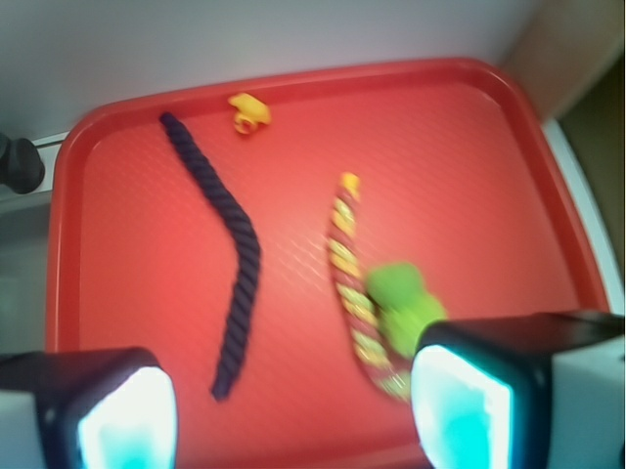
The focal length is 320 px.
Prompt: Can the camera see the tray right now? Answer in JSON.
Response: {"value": true}

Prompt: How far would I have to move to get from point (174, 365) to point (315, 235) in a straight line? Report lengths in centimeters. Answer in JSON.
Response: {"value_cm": 13.5}

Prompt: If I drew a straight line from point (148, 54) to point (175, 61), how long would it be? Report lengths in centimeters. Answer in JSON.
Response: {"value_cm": 2.0}

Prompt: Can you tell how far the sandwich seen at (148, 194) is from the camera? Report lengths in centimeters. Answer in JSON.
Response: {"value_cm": null}

